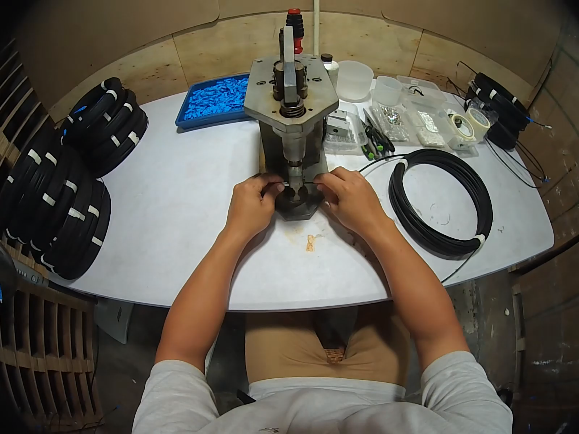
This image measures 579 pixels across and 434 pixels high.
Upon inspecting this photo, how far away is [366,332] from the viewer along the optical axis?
0.472 m

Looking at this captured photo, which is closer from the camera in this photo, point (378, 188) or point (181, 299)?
point (181, 299)

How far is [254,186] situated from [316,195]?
14.4 cm

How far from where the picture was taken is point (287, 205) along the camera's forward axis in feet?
1.435

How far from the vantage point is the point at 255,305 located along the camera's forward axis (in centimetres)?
36.4

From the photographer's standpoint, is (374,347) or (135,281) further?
(374,347)

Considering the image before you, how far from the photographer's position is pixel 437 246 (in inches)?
14.80

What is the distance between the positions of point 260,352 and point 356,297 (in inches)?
10.14

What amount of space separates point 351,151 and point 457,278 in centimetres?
39.2

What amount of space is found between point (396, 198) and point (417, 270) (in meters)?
0.174

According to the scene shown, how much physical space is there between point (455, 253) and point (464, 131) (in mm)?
416

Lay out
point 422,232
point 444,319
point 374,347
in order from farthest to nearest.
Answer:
point 374,347, point 422,232, point 444,319

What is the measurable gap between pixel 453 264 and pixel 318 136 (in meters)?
0.392

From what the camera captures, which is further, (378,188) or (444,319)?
(378,188)

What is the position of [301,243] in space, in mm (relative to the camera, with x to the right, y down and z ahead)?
(22, 50, 418)

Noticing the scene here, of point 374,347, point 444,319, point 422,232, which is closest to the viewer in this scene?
point 444,319

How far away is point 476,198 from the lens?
1.387 ft

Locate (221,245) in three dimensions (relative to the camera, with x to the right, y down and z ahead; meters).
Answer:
(-0.111, 0.046, 0.350)

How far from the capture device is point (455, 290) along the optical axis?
3.300ft

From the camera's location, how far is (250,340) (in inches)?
18.40

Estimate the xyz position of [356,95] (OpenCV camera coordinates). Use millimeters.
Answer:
(208, -386, 608)

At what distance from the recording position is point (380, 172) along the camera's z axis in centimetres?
49.4

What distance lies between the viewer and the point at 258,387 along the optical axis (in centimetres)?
39.7
